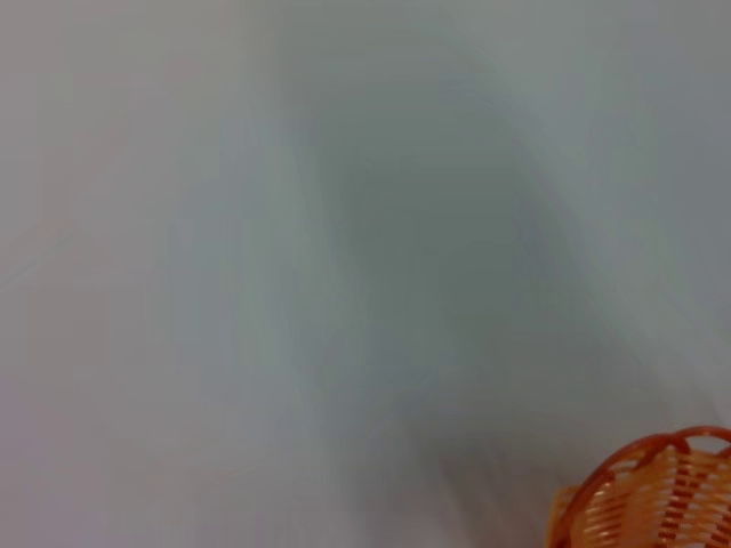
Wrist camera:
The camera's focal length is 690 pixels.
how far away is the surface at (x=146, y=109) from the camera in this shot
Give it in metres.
0.279 metres from the camera.
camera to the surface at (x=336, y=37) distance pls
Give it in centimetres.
Its depth is about 32.2 centimetres.
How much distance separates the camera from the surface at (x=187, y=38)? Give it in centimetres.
29.7 centimetres, roughly.
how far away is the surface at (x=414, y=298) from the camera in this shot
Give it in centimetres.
I'd say 28.0 centimetres.
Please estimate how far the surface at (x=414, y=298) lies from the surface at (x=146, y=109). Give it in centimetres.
About 13.1 centimetres apart.
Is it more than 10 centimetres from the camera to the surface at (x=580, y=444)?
Yes.
